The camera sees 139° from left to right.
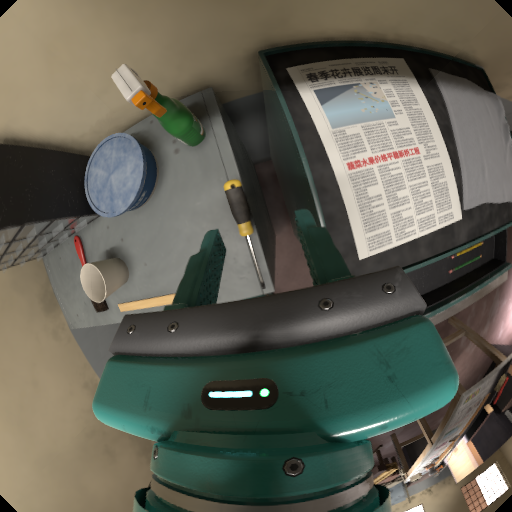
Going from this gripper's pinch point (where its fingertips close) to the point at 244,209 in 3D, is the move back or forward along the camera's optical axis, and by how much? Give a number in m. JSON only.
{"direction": "forward", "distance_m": 0.207}

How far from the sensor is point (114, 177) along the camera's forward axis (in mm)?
322

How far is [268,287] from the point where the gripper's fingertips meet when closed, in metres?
0.276

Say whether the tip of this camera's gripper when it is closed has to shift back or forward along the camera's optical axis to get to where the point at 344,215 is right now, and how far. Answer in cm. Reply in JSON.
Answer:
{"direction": "forward", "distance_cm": 16.1}

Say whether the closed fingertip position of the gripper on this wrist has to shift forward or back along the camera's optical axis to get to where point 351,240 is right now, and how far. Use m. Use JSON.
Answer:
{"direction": "forward", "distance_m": 0.169}

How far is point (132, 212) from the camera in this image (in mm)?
407

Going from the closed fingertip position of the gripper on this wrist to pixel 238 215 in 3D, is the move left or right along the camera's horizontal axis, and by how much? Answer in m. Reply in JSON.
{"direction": "left", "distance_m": 0.032}

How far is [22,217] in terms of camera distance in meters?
0.191

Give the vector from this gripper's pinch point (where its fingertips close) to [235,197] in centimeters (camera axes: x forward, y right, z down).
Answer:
(20.0, -3.7, -8.2)

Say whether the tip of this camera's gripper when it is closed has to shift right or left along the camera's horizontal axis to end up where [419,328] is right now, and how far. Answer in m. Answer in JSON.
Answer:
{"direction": "right", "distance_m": 0.040}

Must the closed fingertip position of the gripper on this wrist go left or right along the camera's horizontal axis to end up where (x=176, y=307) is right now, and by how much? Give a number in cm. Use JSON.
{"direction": "left", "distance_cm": 3.7}

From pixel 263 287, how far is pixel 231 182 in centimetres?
20.6

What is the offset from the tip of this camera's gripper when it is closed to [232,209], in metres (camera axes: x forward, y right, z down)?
(0.208, -0.043, -0.063)

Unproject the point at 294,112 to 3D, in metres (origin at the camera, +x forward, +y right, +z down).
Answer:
(0.283, 0.062, -0.232)

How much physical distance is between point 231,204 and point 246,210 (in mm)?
28

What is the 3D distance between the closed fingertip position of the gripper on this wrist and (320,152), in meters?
0.226

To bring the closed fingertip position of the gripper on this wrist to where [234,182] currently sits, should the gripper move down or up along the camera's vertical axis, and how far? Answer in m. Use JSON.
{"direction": "up", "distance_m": 0.108}

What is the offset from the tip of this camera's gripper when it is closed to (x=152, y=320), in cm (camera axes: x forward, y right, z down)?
(-8.1, -4.1, 4.2)

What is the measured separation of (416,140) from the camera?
0.265 meters

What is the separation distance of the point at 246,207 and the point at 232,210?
0.082ft
